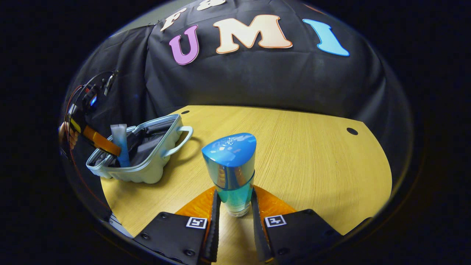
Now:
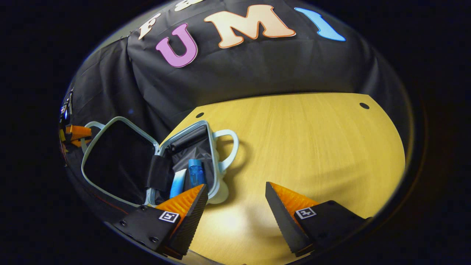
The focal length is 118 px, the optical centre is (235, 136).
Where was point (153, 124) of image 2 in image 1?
[146, 110]
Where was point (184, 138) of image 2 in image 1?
[158, 126]
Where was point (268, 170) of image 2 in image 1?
[207, 169]
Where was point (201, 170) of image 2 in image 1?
hidden
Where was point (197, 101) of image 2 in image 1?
[189, 99]
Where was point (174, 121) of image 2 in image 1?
[164, 113]
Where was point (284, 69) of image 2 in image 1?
[271, 81]
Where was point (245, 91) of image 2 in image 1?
[230, 98]
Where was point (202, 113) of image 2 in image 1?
[188, 111]
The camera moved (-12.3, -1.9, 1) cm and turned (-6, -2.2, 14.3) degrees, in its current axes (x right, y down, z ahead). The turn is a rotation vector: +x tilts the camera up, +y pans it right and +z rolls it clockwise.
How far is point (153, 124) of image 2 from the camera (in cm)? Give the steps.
In image 1: (146, 110)
Lens distortion: too large to triangulate
Depth ≈ 82.9 cm
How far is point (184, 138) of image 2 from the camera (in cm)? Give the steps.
In image 1: (158, 126)
Lens distortion: too large to triangulate
Depth ≈ 42.0 cm
